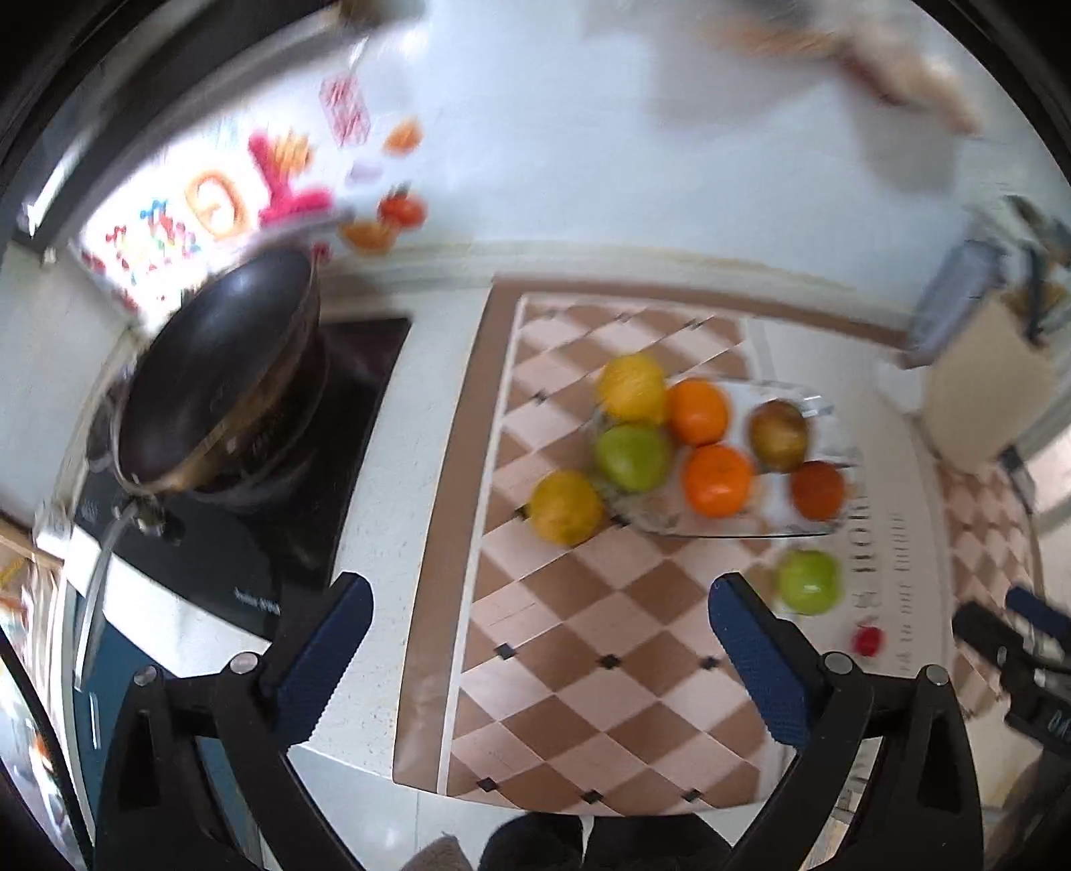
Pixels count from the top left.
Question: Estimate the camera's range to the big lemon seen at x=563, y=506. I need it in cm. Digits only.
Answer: 30.5

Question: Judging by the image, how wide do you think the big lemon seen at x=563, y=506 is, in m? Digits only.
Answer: 0.055

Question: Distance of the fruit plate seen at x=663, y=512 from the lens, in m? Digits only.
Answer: 0.335

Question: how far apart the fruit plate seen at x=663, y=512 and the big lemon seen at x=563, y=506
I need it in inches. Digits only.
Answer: 3.7

